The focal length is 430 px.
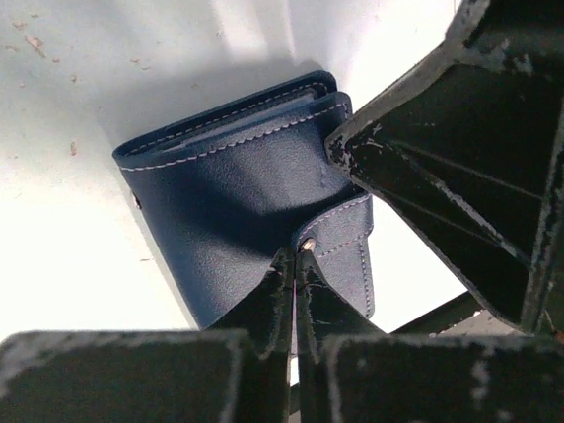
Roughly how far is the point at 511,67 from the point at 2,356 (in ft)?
0.227

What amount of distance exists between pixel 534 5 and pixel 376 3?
9.2 centimetres

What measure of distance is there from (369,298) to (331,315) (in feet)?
0.346

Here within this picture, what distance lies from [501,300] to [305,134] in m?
0.074

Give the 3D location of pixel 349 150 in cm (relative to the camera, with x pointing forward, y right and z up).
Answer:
(12.6, 2.0, 1.8)

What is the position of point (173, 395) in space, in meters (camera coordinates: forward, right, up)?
(0.032, -0.008, -0.014)

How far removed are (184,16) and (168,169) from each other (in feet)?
0.142

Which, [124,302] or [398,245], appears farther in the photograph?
[398,245]

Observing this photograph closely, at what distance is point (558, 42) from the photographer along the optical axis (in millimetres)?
53

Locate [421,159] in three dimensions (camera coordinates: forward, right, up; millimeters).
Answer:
(103, 35, 13)

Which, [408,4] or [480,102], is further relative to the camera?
[408,4]

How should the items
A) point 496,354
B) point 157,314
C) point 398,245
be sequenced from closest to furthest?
point 496,354 → point 157,314 → point 398,245

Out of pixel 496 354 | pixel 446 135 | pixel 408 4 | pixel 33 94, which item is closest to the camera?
pixel 496 354

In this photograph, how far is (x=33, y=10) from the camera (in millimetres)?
107

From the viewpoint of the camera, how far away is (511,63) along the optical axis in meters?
0.059

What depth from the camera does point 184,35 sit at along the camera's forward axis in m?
0.122

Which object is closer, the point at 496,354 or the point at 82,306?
the point at 496,354

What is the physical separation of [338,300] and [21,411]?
0.240 ft

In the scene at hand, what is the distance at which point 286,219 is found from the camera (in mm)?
146

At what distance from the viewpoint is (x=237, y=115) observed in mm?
135

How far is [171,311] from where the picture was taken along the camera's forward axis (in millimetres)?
170

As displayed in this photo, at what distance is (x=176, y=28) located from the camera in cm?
12.0

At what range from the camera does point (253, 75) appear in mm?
135
